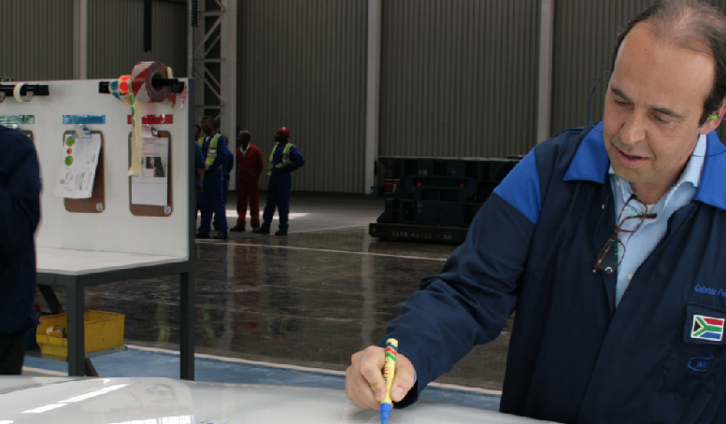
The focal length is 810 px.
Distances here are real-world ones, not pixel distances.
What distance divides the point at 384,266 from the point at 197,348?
367cm

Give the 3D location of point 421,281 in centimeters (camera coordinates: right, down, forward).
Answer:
(11, 12, 145)

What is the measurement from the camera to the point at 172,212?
3.56 metres

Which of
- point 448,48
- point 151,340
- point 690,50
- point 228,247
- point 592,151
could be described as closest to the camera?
point 690,50

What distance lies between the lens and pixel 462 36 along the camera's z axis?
17.1m

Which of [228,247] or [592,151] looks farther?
[228,247]

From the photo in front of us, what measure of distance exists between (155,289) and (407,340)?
19.7ft

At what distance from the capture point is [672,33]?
1160mm

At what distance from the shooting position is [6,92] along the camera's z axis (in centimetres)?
404

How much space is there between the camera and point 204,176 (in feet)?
34.8

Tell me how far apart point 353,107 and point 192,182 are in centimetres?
1516

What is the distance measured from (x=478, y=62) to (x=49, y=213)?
1396cm

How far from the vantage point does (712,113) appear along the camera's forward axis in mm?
1219

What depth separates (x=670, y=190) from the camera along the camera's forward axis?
52.3 inches

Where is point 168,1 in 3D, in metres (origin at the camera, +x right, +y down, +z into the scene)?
(-4.45, -4.82, 18.66)

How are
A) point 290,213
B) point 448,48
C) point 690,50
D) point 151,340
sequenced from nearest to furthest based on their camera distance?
point 690,50, point 151,340, point 290,213, point 448,48

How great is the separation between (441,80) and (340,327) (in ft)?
41.0

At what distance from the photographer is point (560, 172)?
1.39m

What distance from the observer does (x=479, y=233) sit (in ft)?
4.62

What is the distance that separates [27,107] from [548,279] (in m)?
3.35

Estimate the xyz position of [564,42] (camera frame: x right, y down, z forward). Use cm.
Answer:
(399, -335, 1593)

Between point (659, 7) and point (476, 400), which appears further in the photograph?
point (476, 400)

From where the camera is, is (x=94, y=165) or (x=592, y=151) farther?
(x=94, y=165)
